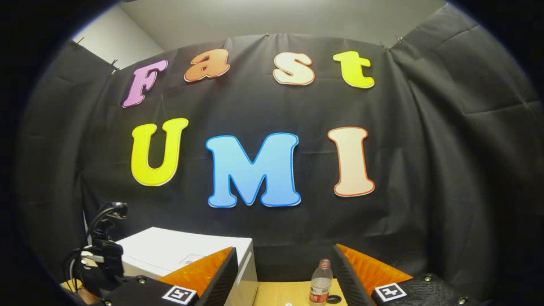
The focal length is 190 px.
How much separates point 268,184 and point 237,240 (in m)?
0.253

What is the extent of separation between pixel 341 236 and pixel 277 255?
0.254m

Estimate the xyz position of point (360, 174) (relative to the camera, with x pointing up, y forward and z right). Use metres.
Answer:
(-0.088, 0.631, 0.339)

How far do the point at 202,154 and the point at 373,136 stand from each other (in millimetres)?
690

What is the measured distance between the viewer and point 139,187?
60.9 centimetres

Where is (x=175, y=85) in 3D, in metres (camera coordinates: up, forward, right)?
(0.372, 0.705, -0.451)

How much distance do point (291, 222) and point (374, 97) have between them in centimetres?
70.8

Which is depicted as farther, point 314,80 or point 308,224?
point 314,80

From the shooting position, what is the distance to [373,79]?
2.344ft

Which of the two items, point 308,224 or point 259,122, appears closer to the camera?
point 308,224

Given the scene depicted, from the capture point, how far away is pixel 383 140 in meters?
0.650

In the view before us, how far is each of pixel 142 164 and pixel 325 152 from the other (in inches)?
29.79

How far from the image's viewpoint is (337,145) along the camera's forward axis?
66.3cm

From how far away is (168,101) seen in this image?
0.688 m

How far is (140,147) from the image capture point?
63.7 cm

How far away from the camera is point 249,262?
16.72 inches

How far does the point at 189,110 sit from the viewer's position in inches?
26.72

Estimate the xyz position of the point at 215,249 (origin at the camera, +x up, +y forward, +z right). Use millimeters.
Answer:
(-293, 408, -161)

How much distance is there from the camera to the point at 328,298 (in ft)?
1.209

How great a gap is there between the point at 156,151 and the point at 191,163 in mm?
182
